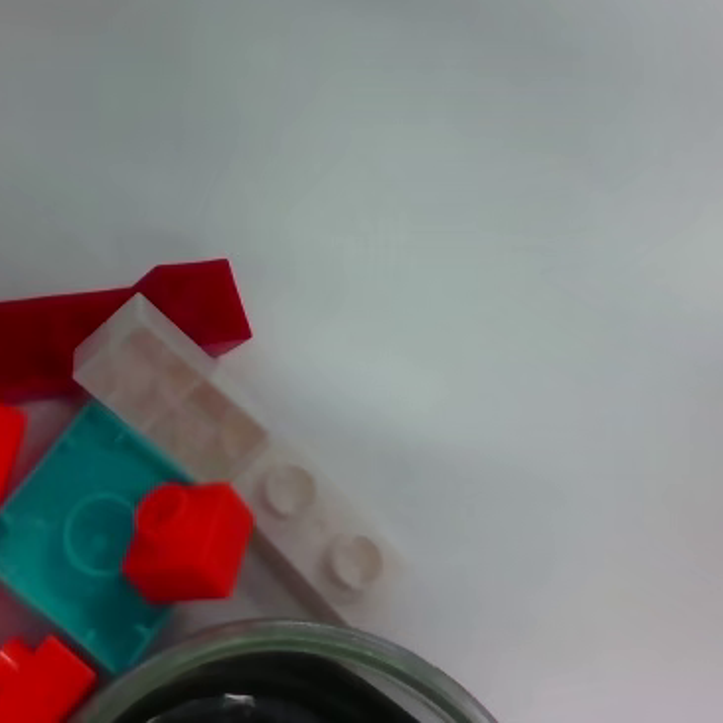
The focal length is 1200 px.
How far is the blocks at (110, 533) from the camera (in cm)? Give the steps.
Actual size ≈ 3.1 cm
Endpoints: (43, 615), (171, 460)
Size in the image = √((171 - 43)² + (615 - 460)²) = 201 px
Depth = focal length × actual size / size in the image = 1200 × 3.1 / 201 = 18.5 cm
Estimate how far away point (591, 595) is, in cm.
21.5
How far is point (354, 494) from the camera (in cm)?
21.2
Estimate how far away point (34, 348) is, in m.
0.20
